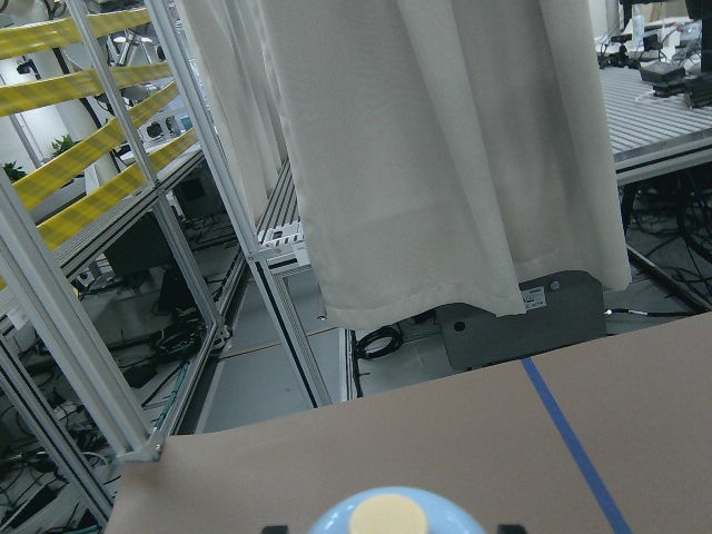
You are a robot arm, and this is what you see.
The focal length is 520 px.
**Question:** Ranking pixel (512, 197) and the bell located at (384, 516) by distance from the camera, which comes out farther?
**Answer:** pixel (512, 197)

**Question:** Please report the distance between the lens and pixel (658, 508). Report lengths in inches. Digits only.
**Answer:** 13.2

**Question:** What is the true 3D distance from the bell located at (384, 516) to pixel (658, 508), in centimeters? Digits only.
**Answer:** 25.6

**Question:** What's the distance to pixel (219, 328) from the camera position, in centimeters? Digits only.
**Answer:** 249.0

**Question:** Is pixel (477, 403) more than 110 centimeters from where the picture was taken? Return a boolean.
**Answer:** false

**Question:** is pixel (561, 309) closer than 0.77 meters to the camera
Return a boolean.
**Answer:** false

